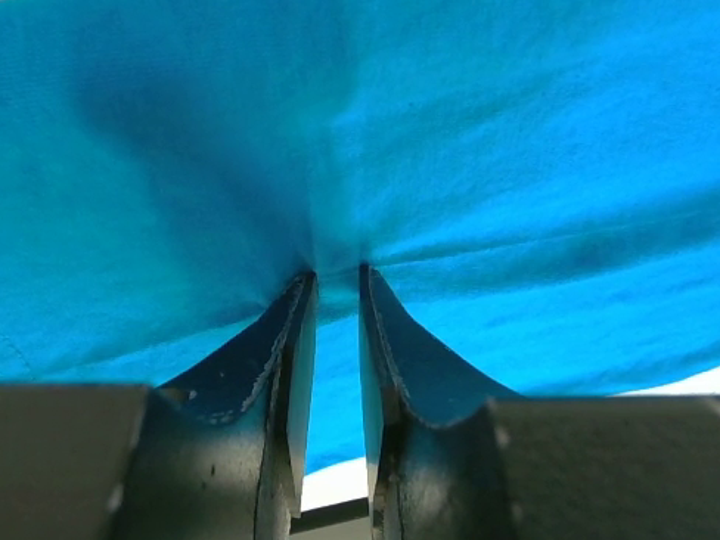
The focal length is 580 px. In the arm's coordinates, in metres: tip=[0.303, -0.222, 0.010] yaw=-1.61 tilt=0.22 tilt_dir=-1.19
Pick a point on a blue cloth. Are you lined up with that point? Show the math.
Blue cloth: pixel (525, 102)
Going straight down, the gripper lands at: (332, 281)
Gap right in the image ≈ 0.039 m
Gap up in the image ≈ 0.053 m
Image right, in the arm's axes = (cos(yaw), sin(yaw)) = (cos(-1.61), sin(-1.61)) = (-0.039, -0.999)
Image up, in the arm's axes = (-sin(yaw), cos(yaw)) = (0.999, -0.039)
Move = gap right × image right + gap up × image up = 0.039 × (-0.039, -0.999) + 0.053 × (0.999, -0.039) = (0.051, -0.041) m
New position = tip + move = (0.303, -0.222) + (0.051, -0.041) = (0.354, -0.263) m
Length of the move = √(0.051² + (-0.041)²) = 0.065 m
Lined up (within 0.02 m)? 0.065 ≥ 0.02, so no
